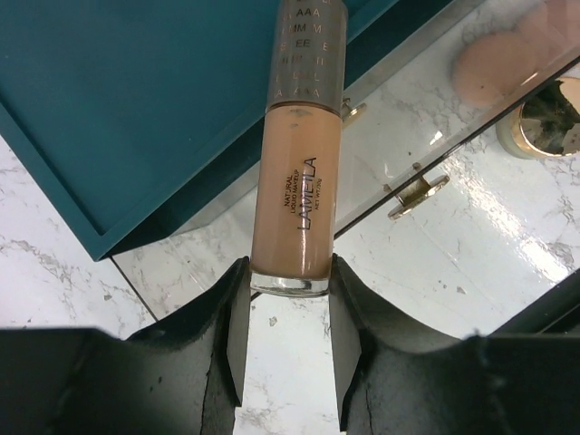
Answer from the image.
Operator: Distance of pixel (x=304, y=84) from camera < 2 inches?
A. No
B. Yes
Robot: A
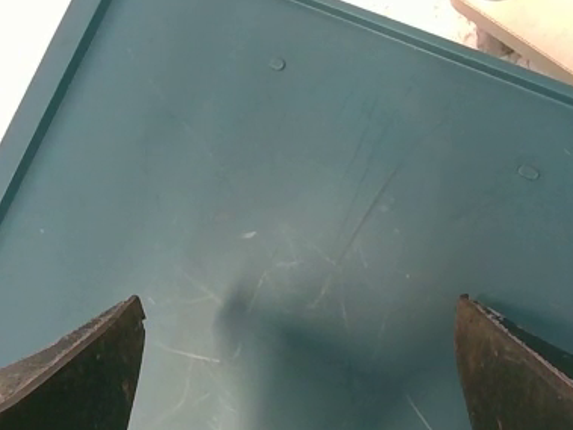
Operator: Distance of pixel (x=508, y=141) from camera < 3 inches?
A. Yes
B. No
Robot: B
